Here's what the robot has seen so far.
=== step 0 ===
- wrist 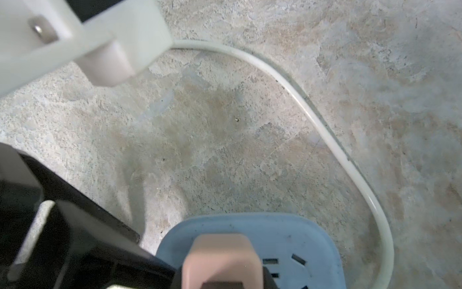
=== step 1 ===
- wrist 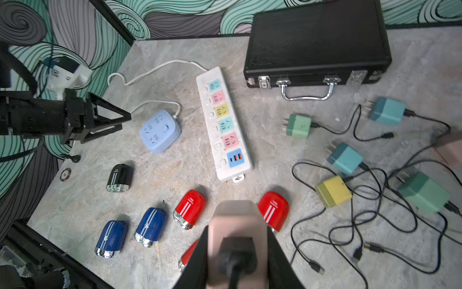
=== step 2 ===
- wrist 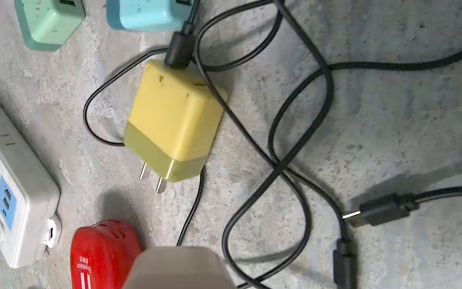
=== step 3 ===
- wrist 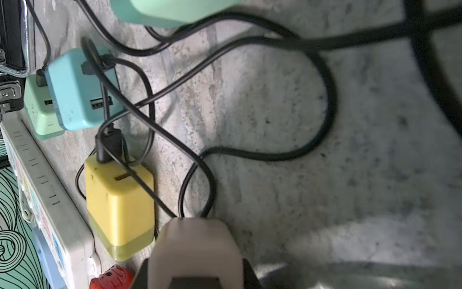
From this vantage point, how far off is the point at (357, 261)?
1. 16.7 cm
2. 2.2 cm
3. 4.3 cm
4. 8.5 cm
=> 4. 8.5 cm
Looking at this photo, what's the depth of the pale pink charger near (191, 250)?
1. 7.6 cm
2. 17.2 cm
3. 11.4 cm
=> 1. 7.6 cm
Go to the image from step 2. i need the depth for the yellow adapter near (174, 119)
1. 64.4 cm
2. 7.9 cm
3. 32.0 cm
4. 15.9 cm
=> 4. 15.9 cm
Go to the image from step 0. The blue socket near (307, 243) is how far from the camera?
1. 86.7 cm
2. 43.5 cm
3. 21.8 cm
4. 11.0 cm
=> 4. 11.0 cm
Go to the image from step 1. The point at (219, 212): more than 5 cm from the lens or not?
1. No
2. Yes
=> 2. Yes
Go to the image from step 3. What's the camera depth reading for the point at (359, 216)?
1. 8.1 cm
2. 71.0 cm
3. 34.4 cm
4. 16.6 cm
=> 1. 8.1 cm
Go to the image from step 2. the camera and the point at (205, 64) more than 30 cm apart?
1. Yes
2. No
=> 2. No
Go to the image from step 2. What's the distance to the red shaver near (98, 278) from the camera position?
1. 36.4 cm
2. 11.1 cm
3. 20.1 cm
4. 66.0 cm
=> 3. 20.1 cm
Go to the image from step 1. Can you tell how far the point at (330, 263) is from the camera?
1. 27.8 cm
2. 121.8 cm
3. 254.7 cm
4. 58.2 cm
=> 1. 27.8 cm
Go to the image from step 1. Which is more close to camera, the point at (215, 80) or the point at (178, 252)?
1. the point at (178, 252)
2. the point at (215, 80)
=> 1. the point at (178, 252)
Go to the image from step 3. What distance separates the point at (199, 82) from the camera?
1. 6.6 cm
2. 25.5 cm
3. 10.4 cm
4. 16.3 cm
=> 3. 10.4 cm
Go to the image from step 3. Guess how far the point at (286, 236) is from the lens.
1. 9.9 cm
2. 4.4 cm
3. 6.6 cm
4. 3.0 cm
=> 1. 9.9 cm
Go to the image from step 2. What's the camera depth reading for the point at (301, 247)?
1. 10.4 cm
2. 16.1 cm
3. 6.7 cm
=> 2. 16.1 cm
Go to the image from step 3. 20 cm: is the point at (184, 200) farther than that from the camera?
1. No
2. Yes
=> 1. No
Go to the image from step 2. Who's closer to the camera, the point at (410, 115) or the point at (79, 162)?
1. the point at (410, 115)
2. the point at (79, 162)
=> 1. the point at (410, 115)
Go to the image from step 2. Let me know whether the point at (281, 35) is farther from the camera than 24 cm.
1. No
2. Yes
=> 1. No
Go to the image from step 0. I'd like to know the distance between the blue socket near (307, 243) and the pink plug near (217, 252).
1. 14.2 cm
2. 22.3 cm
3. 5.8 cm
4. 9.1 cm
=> 3. 5.8 cm
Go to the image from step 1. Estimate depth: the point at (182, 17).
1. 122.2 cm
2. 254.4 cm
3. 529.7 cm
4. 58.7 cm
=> 4. 58.7 cm
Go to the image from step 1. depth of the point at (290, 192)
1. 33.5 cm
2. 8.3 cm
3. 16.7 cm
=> 1. 33.5 cm
